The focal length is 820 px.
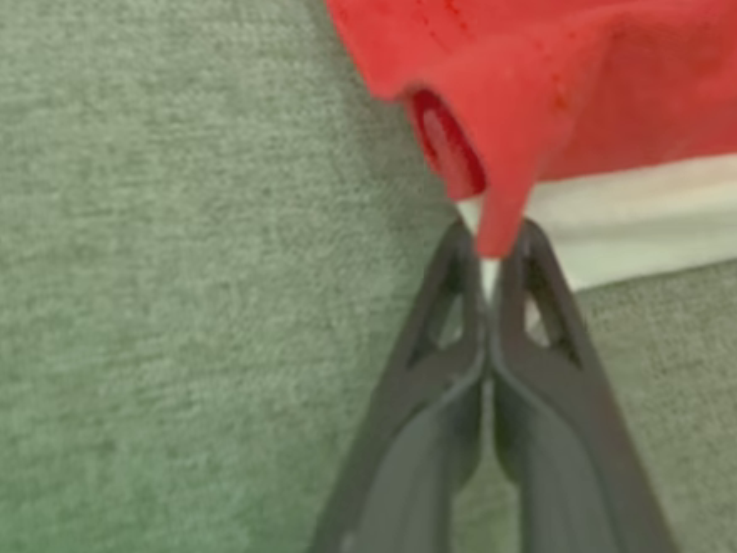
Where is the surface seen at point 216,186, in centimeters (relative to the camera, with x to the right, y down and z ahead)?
(-1.8, -1.1, 9.8)

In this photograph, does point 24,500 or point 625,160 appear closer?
point 24,500

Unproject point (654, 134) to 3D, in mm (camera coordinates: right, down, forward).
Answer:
(39, -19, 107)

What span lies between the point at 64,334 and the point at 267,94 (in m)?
0.036

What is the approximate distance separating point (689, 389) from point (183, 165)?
0.069m

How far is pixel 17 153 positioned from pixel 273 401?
39mm

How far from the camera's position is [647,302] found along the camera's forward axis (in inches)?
4.17

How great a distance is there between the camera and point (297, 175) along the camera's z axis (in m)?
0.100

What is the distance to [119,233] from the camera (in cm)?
9.5

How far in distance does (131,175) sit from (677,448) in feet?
0.240

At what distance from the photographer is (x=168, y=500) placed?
8.9cm

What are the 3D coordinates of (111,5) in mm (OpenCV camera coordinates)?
(-31, -33, 101)

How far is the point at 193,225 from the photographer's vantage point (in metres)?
0.096

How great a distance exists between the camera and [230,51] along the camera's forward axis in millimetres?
103

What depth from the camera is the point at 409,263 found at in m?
0.100

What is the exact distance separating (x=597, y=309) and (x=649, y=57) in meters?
0.034

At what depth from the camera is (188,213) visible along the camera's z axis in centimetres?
9.7

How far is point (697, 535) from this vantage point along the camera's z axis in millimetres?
100

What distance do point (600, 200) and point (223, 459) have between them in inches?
2.20
